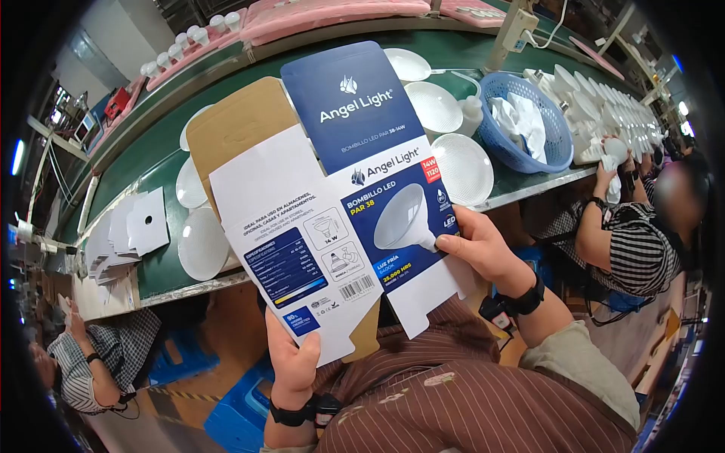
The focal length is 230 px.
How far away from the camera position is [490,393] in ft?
0.544

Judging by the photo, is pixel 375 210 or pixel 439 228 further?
pixel 439 228

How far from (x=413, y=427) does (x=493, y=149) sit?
52.7cm

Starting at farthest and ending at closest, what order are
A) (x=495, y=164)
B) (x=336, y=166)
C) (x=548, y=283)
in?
(x=548, y=283), (x=495, y=164), (x=336, y=166)

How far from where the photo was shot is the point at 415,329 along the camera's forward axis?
0.269m

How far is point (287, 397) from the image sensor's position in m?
0.227

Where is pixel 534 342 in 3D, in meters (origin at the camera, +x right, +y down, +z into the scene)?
(0.275, 0.176, 0.268)

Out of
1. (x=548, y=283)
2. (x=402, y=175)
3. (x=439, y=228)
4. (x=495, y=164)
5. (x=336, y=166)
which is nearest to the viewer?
(x=336, y=166)

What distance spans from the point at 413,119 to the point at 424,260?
0.163 m

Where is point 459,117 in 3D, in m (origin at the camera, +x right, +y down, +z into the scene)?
(0.170, -0.206, 0.352)

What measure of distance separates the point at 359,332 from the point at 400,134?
0.229 m

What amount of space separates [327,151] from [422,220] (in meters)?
0.126

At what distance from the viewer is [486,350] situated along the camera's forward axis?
1.242 ft

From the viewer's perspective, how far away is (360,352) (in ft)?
0.867

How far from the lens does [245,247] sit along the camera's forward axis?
8.27 inches

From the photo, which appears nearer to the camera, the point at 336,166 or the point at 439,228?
the point at 336,166

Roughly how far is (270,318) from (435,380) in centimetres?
20.5

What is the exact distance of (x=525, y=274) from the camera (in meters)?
0.250

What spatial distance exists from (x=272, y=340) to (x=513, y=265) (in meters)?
0.301

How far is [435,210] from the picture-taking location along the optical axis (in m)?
0.258

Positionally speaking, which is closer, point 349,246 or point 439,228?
point 349,246

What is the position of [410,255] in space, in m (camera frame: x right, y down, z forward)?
(0.052, 0.025, 0.256)

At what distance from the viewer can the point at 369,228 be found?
23.6cm
